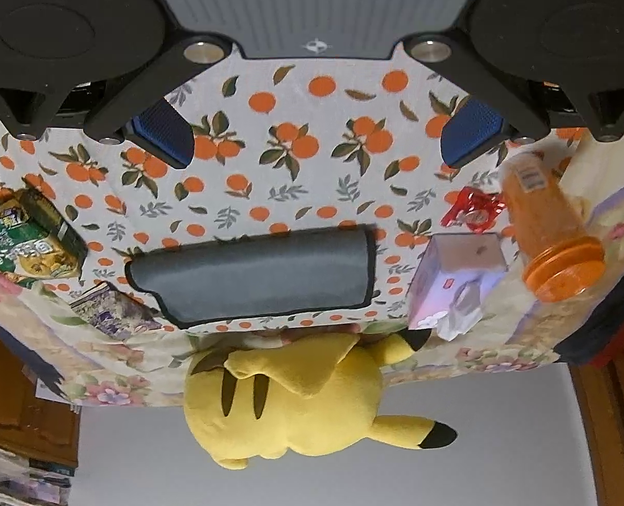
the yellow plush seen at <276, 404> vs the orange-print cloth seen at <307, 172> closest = orange-print cloth
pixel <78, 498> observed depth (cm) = 139.1
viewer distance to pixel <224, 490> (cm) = 146.0
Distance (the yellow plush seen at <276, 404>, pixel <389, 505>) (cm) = 116.3
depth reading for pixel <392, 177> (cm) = 36.2
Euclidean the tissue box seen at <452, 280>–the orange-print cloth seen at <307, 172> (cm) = 20.7
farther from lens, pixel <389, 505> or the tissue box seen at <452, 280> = pixel <389, 505>
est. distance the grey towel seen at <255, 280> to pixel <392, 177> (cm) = 21.6
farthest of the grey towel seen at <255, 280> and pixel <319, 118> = grey towel seen at <255, 280>
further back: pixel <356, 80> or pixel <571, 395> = pixel <571, 395>
